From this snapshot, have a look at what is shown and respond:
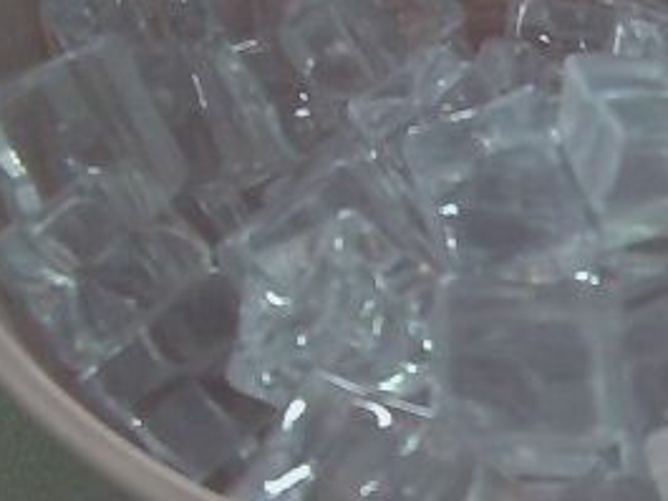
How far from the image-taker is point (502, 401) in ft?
0.455

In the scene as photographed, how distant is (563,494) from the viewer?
0.130m

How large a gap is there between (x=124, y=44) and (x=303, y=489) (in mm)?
73

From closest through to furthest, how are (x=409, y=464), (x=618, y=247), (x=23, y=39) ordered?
(x=409, y=464) < (x=618, y=247) < (x=23, y=39)

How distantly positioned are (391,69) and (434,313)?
0.198 feet

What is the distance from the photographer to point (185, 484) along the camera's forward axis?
113 mm

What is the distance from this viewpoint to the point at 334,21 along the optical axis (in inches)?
7.76

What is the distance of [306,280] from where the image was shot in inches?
5.87

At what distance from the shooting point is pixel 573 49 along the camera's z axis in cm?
21.4

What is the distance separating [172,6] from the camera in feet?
0.652

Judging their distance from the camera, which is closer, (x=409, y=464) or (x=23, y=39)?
(x=409, y=464)

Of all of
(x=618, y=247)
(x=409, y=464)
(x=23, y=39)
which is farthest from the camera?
(x=23, y=39)

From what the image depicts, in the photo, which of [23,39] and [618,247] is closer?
[618,247]

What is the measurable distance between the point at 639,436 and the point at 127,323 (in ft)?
0.211

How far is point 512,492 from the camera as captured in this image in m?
0.132

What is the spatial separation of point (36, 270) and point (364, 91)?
6.4 centimetres

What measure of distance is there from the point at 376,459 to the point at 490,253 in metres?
0.034

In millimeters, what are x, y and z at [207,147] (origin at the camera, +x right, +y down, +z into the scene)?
(-18, -15, 180)

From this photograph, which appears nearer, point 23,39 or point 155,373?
point 155,373

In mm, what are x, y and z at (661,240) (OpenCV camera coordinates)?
(45, -1, 157)

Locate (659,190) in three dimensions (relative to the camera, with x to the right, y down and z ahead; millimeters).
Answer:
(44, -8, 157)

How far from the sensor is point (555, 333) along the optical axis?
0.145 m
